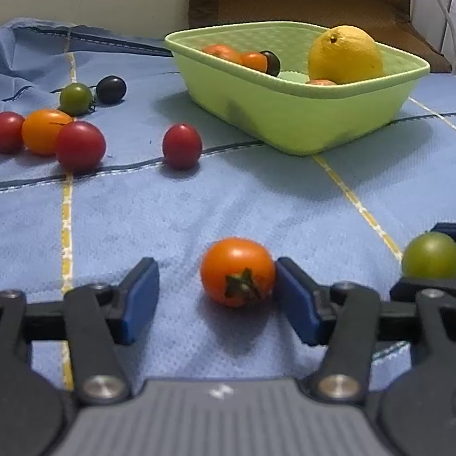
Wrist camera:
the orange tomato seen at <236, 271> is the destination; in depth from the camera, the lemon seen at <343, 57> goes closer
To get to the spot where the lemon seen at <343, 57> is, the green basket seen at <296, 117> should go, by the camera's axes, 5.1 centimeters right, 5.7 centimeters up and 6.1 centimeters forward.
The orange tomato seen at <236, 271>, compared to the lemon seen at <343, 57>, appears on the left side in the image.
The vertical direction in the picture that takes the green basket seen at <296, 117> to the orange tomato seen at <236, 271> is down.
